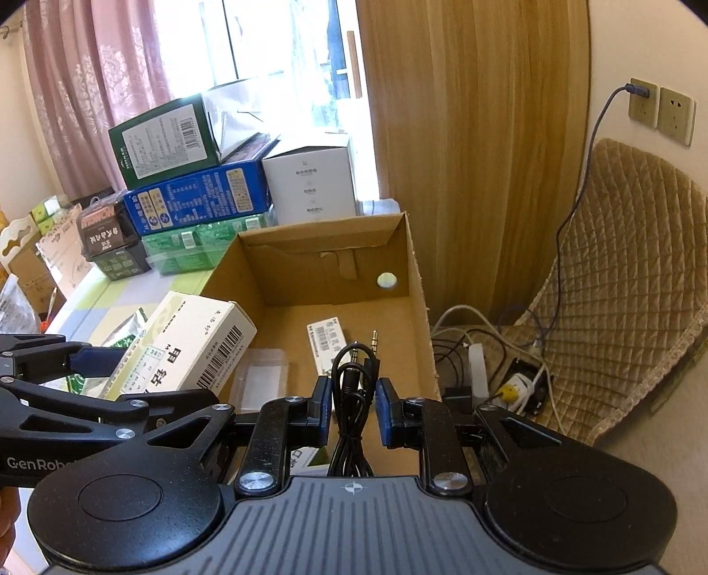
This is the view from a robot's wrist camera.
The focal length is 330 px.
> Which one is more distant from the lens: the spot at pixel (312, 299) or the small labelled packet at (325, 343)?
The spot at pixel (312, 299) is deeper.
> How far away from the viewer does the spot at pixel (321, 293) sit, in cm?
I'd estimate 44.9cm.
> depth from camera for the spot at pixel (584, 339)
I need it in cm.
Roughly 57.0cm.
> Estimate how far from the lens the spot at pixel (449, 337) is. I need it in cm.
Somewhere near 78.2cm.
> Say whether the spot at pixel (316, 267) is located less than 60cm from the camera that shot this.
yes
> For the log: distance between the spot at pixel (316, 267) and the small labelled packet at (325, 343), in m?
It's about 0.103m.
